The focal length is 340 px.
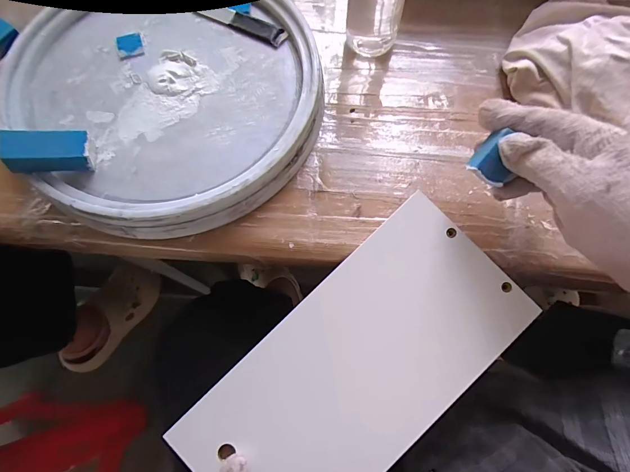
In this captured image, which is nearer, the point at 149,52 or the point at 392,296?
the point at 392,296

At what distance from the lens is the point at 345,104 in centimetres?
35.1

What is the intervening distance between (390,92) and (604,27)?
20.4 centimetres

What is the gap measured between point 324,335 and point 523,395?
344mm

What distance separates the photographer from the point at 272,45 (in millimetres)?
347

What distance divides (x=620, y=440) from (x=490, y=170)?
1.115 ft

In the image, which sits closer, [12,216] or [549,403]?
[12,216]

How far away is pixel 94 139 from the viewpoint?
1.009ft

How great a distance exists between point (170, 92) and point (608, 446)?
570 mm

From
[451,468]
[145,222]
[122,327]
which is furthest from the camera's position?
[122,327]

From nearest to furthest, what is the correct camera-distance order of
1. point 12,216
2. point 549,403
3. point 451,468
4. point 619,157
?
point 619,157 → point 12,216 → point 451,468 → point 549,403

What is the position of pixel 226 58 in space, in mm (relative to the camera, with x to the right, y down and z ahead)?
(-88, -178, 342)

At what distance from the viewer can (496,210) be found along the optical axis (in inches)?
12.39

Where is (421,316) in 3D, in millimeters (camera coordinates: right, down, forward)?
(90, 68, 292)

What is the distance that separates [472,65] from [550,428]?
41.8 centimetres

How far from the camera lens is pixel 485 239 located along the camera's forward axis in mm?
306

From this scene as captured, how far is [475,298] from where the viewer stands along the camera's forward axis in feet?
0.942

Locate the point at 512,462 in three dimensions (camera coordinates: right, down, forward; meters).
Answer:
(0.222, 0.255, 0.387)

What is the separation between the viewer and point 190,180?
297 millimetres

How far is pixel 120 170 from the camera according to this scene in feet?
0.983

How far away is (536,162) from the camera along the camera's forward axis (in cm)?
22.7

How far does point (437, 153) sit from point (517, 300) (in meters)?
0.151

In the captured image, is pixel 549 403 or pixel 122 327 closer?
pixel 549 403
